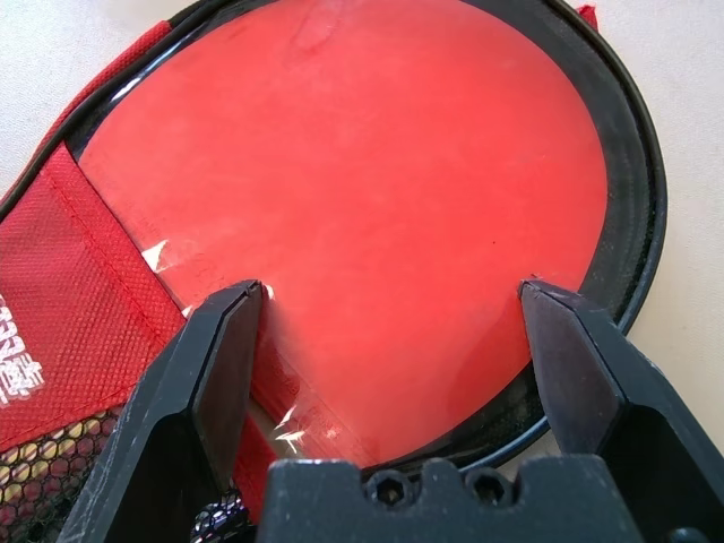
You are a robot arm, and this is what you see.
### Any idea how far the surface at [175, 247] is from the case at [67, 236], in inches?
approx. 1.1 in

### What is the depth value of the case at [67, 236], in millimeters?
approx. 123 mm

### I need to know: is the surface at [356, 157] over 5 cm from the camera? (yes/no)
yes

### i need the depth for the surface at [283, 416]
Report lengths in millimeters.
approx. 113 mm

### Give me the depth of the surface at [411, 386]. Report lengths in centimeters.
approx. 11.4 cm

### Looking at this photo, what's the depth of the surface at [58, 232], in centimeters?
approx. 12.3 cm

